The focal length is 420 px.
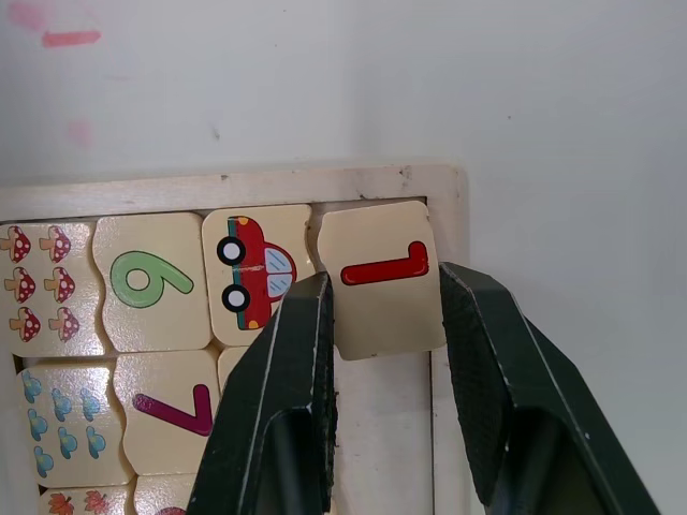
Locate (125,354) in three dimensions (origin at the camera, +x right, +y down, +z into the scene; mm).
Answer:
(-59, 26, 113)

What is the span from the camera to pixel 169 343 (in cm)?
11.1

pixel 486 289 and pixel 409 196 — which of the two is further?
pixel 409 196

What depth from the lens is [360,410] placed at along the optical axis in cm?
11.4

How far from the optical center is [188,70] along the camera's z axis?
10.3cm

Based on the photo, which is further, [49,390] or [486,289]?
[49,390]

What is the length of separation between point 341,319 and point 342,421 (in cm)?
3.4

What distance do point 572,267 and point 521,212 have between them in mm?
20

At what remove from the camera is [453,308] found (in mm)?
90

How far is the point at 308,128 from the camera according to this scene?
0.342ft

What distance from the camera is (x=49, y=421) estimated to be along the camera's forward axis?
116 millimetres

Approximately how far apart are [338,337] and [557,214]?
63 millimetres

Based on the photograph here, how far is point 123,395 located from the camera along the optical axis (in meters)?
0.114

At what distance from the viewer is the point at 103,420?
0.116 meters

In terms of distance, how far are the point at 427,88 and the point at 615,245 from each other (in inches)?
2.46

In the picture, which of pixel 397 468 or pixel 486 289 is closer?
pixel 486 289

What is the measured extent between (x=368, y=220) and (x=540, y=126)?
49 millimetres

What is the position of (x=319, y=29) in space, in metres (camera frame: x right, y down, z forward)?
(-0.006, -0.054, 0.100)

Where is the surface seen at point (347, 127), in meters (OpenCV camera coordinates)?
(0.001, -0.032, 0.104)

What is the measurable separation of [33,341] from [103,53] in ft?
0.254

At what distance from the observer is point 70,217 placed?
10.9 cm
